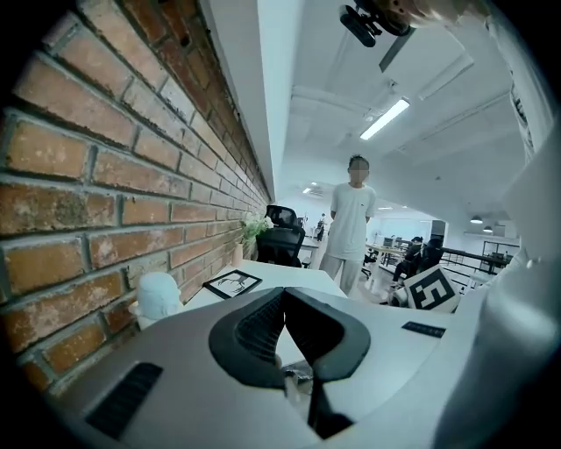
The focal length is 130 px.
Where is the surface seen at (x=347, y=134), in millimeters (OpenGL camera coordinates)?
(1498, 2007, -2486)

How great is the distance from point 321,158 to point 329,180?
0.624m

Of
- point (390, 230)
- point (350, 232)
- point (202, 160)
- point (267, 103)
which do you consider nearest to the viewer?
point (202, 160)

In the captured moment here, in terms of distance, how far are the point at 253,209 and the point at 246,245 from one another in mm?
349

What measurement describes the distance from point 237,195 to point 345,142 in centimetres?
335.0

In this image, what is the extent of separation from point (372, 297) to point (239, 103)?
289.6 cm

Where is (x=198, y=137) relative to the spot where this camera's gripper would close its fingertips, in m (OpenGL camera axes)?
(-0.227, 0.281, -0.171)

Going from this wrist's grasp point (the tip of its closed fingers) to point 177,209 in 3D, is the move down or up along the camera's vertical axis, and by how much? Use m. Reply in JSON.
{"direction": "up", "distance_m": 0.087}

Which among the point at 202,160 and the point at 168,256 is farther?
the point at 202,160

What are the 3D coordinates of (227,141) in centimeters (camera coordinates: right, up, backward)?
(-21.1, 32.0, -45.1)

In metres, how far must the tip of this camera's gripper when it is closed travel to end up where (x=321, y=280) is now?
0.652

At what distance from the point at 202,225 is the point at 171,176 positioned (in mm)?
202

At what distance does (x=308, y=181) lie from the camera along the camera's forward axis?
136.52 inches

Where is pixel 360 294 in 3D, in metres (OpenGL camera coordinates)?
(1.422, -1.276, -1.999)

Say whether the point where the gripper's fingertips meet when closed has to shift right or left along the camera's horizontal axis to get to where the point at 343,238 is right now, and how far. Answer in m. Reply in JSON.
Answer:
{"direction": "right", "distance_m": 0.506}

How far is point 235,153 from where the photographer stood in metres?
0.552

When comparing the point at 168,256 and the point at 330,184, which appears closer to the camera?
the point at 168,256

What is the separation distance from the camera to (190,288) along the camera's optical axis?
1.137ft

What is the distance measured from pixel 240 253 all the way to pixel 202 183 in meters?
0.427

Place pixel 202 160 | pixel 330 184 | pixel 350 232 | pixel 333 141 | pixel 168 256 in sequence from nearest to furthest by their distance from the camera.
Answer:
pixel 168 256 → pixel 202 160 → pixel 350 232 → pixel 333 141 → pixel 330 184

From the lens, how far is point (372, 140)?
7.958ft

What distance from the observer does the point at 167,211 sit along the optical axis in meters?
0.238

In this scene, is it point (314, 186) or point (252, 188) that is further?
point (314, 186)

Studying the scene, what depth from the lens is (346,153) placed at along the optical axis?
310.7 cm

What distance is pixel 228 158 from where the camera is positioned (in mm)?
499

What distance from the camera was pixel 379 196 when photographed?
348.3 centimetres

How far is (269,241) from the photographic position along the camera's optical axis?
1.222 m
